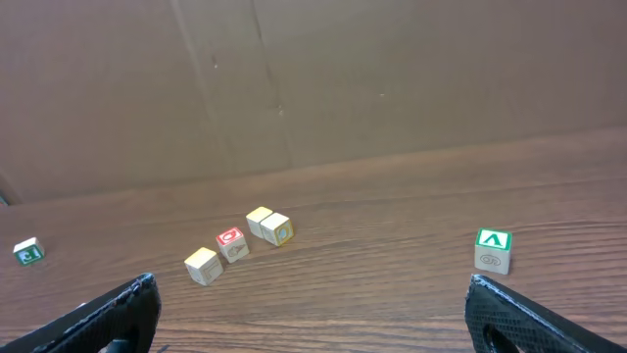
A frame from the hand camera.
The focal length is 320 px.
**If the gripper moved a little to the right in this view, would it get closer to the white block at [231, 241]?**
no

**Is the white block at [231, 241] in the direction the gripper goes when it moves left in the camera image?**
yes

